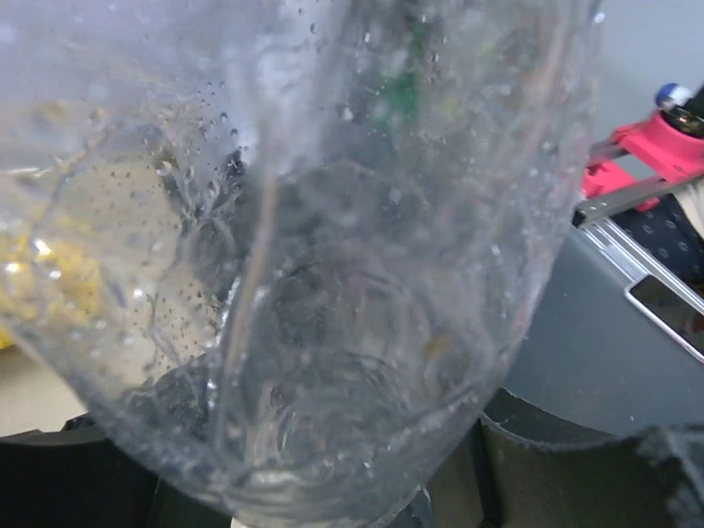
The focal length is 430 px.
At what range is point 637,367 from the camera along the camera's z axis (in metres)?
0.516

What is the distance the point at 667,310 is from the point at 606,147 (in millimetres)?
382

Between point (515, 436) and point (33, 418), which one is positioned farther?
point (33, 418)

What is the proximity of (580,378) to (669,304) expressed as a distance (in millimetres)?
225

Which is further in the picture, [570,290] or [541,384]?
[570,290]

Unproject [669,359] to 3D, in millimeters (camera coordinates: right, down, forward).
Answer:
(393, 116, 536)

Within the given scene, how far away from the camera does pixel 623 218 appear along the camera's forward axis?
0.717 m

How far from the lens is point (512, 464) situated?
0.055m

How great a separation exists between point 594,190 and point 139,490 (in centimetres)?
83.2

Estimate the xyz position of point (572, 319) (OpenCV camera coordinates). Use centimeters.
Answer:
(27.2, 6.6, 54.4)

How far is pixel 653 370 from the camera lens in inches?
20.42

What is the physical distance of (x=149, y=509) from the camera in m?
0.068

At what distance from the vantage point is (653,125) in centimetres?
80.1

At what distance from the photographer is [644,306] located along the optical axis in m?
0.584

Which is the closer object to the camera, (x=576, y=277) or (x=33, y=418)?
(x=33, y=418)

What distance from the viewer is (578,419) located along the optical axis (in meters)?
0.453

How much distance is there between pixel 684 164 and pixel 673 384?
0.475m

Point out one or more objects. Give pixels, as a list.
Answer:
- clear bottle [330,275]
